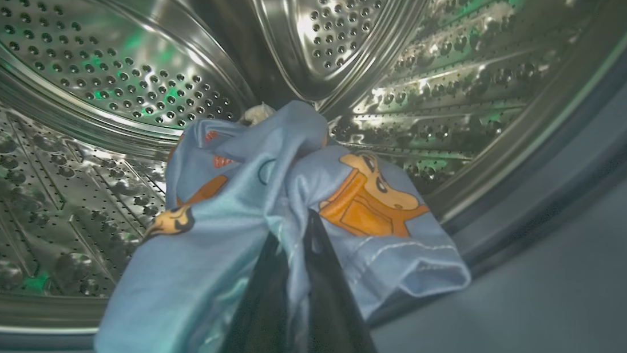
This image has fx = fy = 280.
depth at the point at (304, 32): 0.32 meters
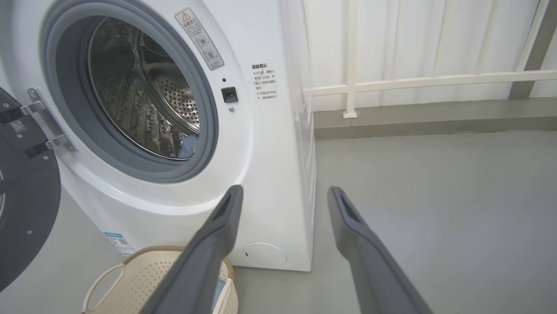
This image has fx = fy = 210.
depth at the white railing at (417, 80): 0.95 meters
